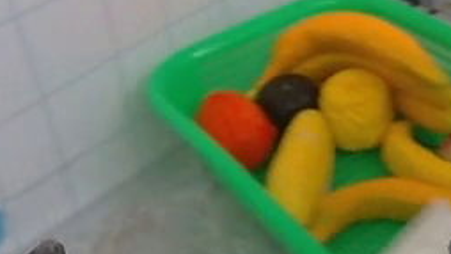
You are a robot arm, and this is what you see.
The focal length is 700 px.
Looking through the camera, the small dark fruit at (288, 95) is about 651 mm away.
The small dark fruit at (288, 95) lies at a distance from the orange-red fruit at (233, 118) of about 66 mm.
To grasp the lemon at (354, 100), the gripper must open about 61 mm.
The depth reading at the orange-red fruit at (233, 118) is 613 mm.
